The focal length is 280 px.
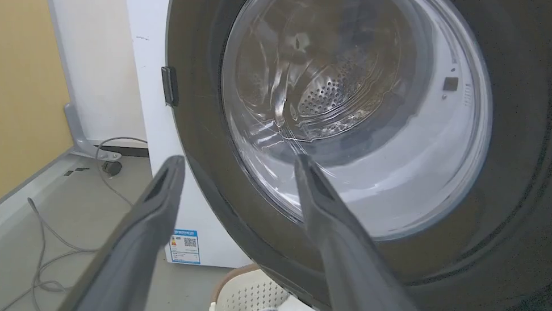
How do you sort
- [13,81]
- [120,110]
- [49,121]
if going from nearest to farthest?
[13,81] → [49,121] → [120,110]

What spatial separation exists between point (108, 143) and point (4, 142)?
0.372m

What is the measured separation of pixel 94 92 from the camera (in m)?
0.961

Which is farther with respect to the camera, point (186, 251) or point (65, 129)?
point (65, 129)

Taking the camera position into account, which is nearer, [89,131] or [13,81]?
[13,81]

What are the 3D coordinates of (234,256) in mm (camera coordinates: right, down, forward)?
(-96, 229, 628)

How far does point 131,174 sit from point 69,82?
41.1 cm

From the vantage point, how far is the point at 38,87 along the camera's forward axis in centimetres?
80.0

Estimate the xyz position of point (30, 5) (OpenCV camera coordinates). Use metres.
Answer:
(-0.745, -0.458, 0.727)

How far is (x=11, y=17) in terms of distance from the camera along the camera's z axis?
2.205 feet

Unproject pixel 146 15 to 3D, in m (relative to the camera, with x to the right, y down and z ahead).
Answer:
(-0.190, -0.206, 0.379)

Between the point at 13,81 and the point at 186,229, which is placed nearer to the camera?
the point at 186,229

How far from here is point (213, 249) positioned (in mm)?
618

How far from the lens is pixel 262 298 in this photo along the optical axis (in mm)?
550

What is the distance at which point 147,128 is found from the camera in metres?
0.465

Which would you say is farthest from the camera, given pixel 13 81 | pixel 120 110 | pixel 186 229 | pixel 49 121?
pixel 120 110

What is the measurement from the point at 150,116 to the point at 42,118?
0.677 metres

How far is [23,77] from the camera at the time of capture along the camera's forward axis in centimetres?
73.8

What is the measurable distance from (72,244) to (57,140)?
42.8cm

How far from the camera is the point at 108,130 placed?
1044mm

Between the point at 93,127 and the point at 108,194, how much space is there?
0.332 metres

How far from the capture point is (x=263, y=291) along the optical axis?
54.4 centimetres

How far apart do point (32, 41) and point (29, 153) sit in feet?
1.164
